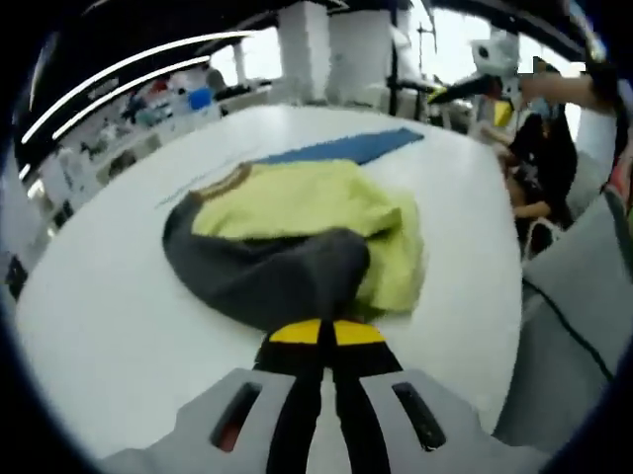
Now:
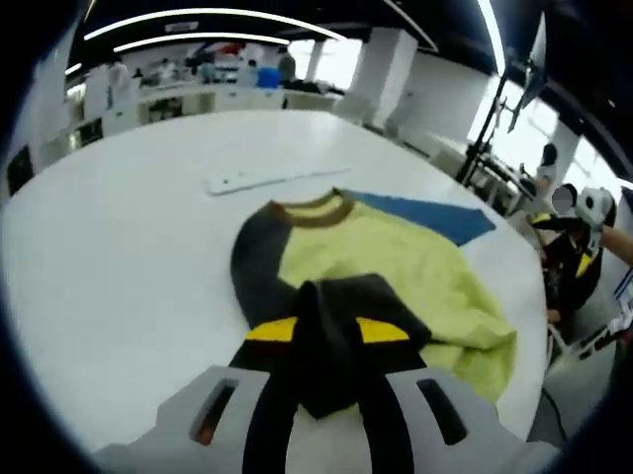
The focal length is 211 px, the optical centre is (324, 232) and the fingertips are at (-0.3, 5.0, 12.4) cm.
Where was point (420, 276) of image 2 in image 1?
[313, 197]
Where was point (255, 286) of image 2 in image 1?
[182, 251]
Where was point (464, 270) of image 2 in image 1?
[353, 177]
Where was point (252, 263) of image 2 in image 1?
[174, 233]
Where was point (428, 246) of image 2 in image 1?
[320, 172]
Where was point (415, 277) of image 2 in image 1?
[308, 199]
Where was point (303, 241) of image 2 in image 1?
[212, 207]
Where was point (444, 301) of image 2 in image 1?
[332, 208]
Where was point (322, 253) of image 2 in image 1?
[228, 209]
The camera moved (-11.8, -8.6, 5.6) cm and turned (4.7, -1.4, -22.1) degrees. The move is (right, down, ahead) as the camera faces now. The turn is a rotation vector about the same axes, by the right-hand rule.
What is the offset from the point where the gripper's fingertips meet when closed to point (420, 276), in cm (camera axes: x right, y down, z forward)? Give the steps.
In image 1: (313, 197)
Lens distortion: too large to triangulate
Estimated depth ≈ 23.5 cm
Right of the camera ≈ 11.8 cm
Down from the camera ≈ 5.5 cm
Offset = (right, down, depth) - fingertips = (11.8, 5.5, 23.5) - (-0.3, 5.0, 12.4) = (12.1, 0.5, 11.1) cm
Between the fingers? no
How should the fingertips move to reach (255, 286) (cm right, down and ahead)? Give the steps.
In image 1: (182, 251)
Lens distortion: too large to triangulate
Estimated depth ≈ 16.7 cm
Right of the camera ≈ -5.8 cm
Down from the camera ≈ 4.6 cm
Offset = (right, down, depth) - fingertips = (-5.8, 4.6, 16.7) - (-0.3, 5.0, 12.4) = (-5.5, -0.4, 4.3) cm
Between the fingers? no
